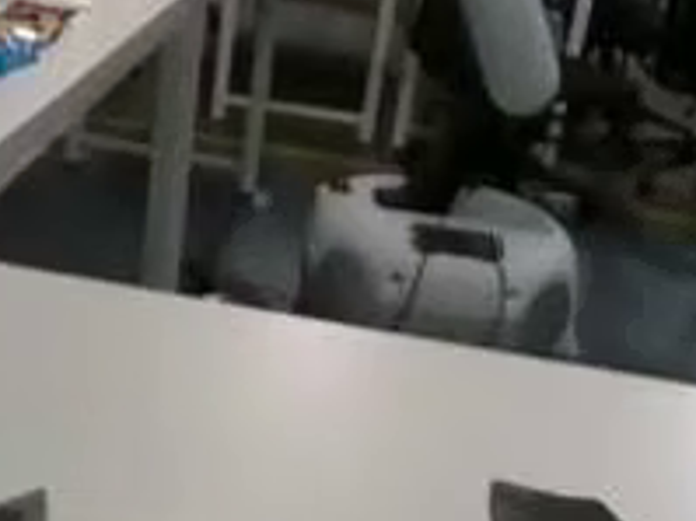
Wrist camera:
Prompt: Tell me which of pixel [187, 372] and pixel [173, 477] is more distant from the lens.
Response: pixel [187, 372]

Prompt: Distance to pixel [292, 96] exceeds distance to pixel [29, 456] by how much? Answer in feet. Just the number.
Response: 12

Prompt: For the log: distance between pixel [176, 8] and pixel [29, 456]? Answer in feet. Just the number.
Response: 4

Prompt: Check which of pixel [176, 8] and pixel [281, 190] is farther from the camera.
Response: pixel [281, 190]

